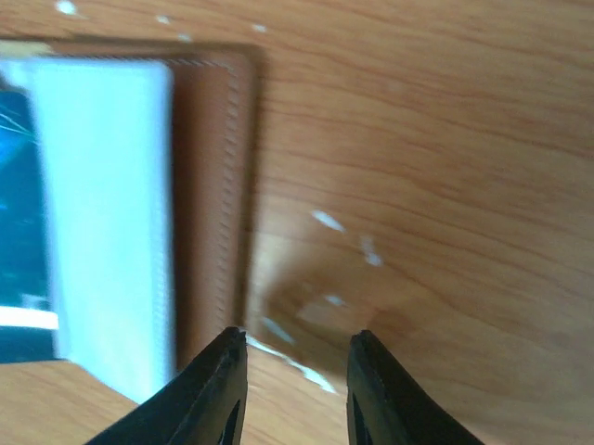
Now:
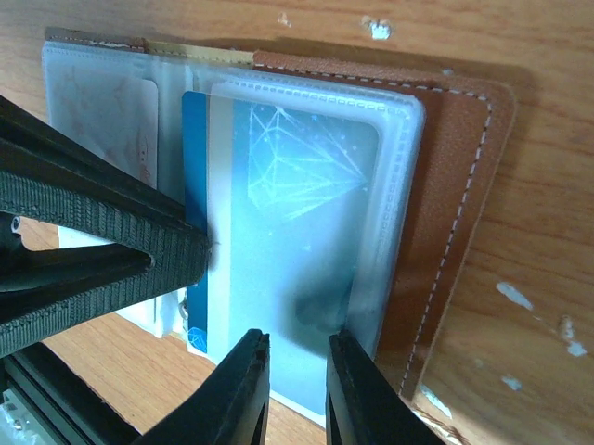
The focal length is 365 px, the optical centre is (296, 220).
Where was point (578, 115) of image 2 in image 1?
[357, 62]
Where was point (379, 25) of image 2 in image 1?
out of view
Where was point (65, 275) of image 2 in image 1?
out of view
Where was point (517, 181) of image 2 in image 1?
[321, 120]
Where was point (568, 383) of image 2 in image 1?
[375, 291]
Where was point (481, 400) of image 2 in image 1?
[315, 324]
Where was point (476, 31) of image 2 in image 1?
out of view
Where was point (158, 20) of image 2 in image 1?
out of view
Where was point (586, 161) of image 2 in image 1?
[366, 100]
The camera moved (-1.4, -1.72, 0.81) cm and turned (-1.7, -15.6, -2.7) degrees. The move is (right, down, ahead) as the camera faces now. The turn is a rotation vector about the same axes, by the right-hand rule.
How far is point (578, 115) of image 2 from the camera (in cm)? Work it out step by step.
Match in image 1: (357, 62)
Lens distortion: small
Corrected for the turn = (357, 62) rotated by (1.7, 15.6, 2.7) degrees = (477, 39)
Shift in x = 477 - 578 = -101 px
Pixels from centre = 477 - 296 = 181 px
Depth = (focal length × move right - pixels from centre × move ahead) / shift = (365 × (-1.4) - 181 × 0.81) / (-101) = (-511 - 146.61) / (-101) = -657.61 / (-101) = 6.5 cm
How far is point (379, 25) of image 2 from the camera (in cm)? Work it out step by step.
Match in image 1: out of view, so can't triangulate
Depth by eye ≈ 7.7 cm
